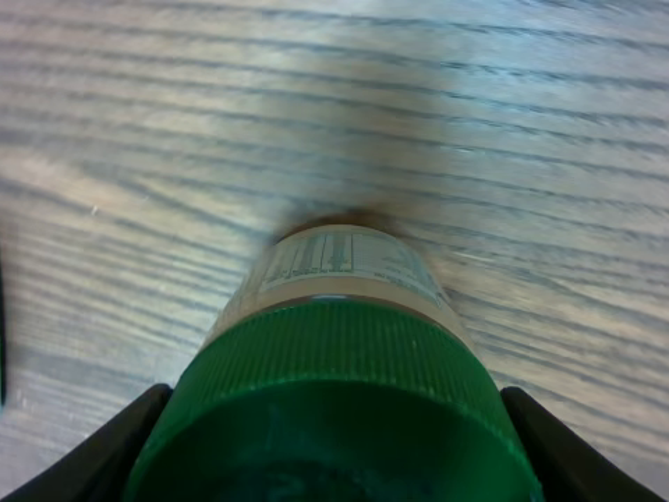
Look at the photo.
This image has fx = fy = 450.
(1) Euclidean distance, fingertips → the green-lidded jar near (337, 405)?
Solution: roughly 0.038 metres
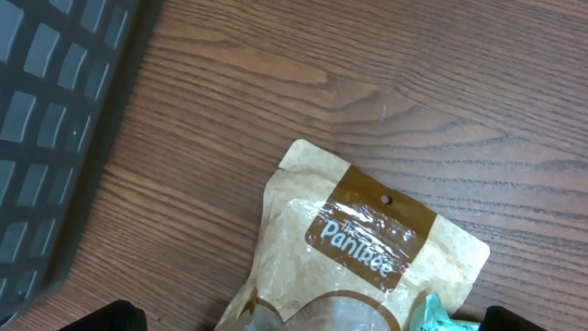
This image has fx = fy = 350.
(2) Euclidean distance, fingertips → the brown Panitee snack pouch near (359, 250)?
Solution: roughly 0.141 metres
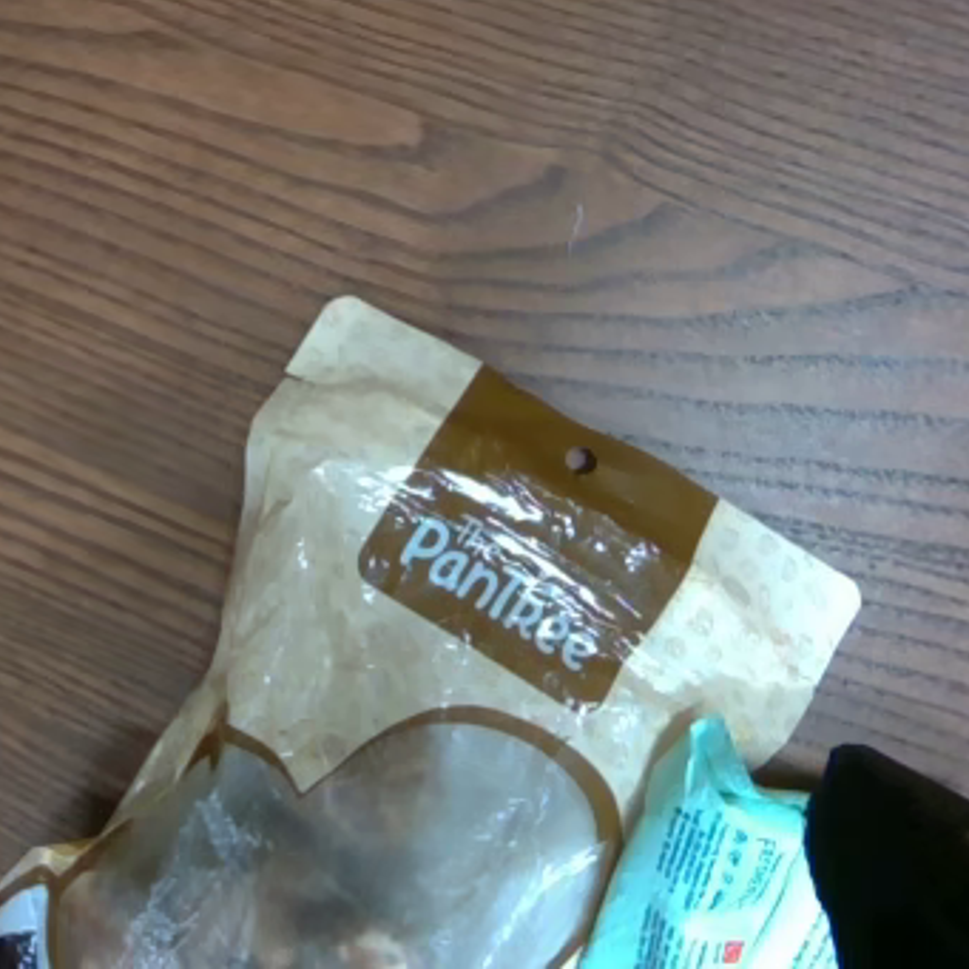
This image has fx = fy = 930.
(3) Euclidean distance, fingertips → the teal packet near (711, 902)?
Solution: roughly 0.149 metres
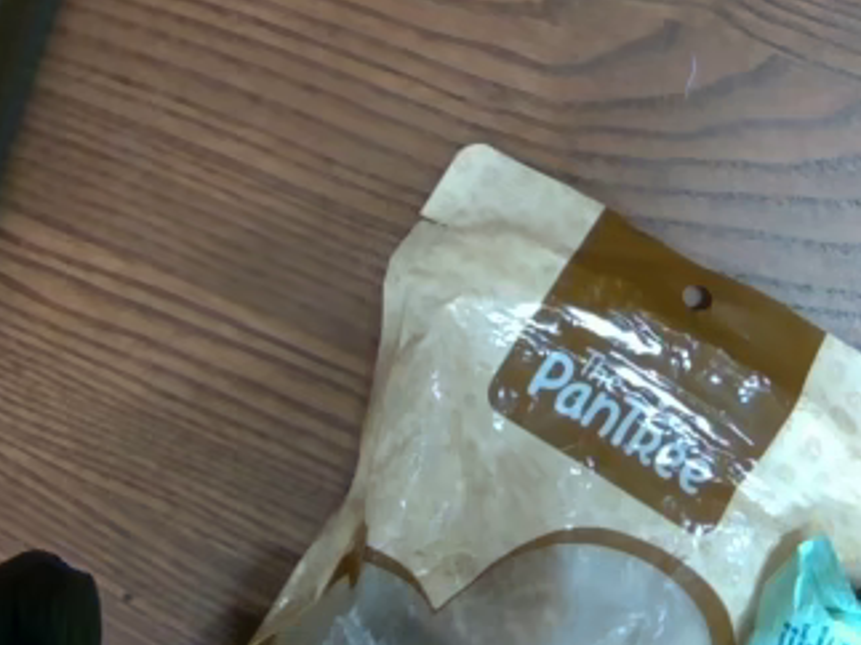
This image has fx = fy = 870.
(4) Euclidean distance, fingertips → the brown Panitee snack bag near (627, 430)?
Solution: roughly 0.134 metres
